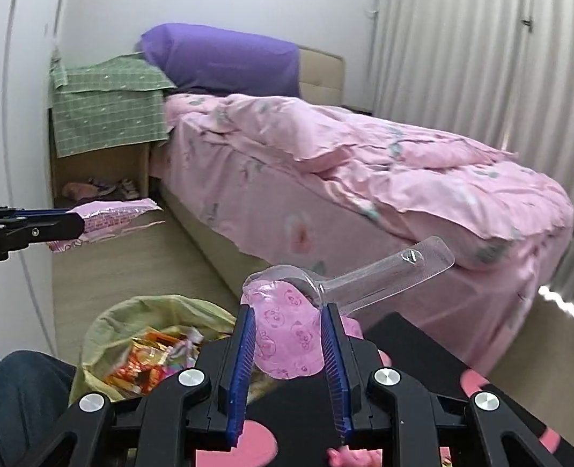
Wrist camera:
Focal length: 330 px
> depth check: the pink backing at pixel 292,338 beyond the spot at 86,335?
No
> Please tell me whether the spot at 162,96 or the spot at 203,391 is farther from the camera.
The spot at 162,96
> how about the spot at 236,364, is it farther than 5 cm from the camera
Yes
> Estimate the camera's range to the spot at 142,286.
122.5 cm
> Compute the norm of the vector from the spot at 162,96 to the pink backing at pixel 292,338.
171.6 cm
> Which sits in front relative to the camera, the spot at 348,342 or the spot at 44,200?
The spot at 348,342
